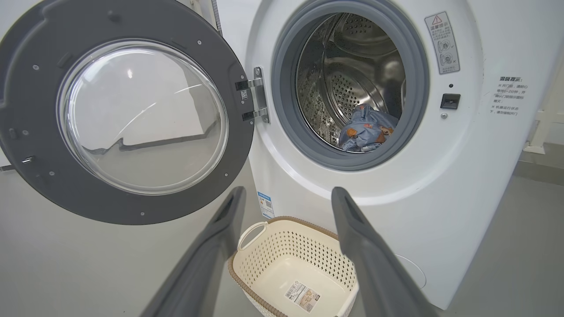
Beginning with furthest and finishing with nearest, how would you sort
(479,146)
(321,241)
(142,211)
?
(321,241)
(142,211)
(479,146)

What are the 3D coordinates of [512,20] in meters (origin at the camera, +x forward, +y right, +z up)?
(0.214, 0.248, 0.147)

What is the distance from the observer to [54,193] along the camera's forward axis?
34.3cm

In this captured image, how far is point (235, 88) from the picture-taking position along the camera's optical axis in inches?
19.10

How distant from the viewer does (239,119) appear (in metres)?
0.51

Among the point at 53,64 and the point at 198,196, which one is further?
the point at 198,196

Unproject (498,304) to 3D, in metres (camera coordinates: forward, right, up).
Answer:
(0.435, 0.469, -0.320)

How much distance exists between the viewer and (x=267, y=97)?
52.6cm

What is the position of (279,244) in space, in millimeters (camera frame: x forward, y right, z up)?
(604, -5, -244)

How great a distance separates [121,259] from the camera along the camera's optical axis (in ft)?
2.23

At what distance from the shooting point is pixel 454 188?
1.066 feet

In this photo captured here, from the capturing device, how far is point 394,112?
2.109 feet

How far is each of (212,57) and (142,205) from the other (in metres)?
0.33

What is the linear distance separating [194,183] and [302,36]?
39.1cm

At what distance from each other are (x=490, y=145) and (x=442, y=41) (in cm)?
15.1

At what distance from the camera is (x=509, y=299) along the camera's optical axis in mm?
439

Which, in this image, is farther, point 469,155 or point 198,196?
point 198,196

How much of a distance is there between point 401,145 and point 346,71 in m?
0.40

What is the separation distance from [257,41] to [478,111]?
42.0 cm

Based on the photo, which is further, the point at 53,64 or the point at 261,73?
the point at 261,73

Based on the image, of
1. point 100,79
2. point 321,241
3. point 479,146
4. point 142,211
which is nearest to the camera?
point 479,146

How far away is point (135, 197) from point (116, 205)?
35 millimetres

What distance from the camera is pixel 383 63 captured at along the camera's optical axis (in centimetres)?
61.7
